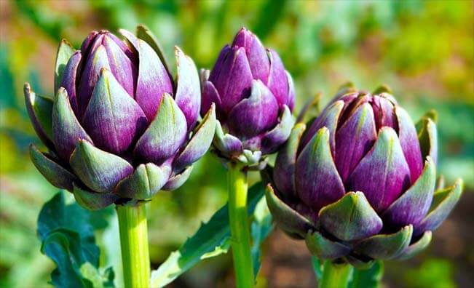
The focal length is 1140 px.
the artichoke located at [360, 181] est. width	9.7 centimeters.
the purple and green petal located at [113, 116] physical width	2.8 centimeters.
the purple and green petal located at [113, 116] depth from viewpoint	53.2 centimeters.
